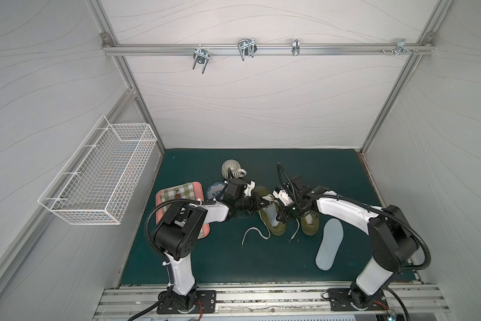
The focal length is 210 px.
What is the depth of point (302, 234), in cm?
91.5
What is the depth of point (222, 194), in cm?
79.4
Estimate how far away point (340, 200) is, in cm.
60.0
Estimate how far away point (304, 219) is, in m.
0.904
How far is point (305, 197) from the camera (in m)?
0.678
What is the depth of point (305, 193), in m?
0.726
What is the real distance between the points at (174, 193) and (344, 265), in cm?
81.8
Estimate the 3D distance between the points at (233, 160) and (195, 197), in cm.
26.5
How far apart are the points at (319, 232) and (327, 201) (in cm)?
33.7
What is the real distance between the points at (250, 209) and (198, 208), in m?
0.349
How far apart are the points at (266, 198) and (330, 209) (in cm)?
36.6
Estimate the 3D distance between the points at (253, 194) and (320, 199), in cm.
30.4
